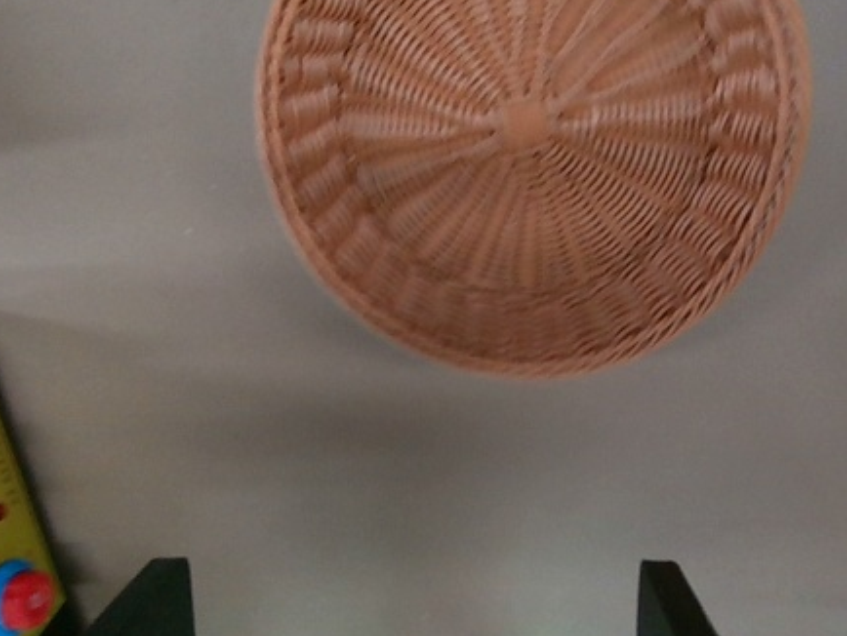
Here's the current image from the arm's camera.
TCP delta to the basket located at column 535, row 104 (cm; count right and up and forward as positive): [4.7, 13.4, 29.9]
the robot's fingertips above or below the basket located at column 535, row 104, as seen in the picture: below
